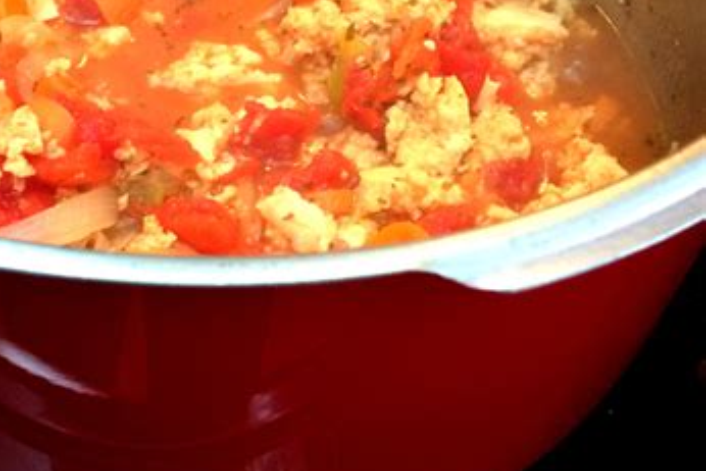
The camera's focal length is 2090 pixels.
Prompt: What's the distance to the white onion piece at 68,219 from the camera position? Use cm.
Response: Somewhere near 44.9 centimeters.

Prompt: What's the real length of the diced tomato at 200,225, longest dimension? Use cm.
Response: Approximately 1.9 centimeters.

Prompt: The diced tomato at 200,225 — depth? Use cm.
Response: It's roughly 44.0 centimeters from the lens.

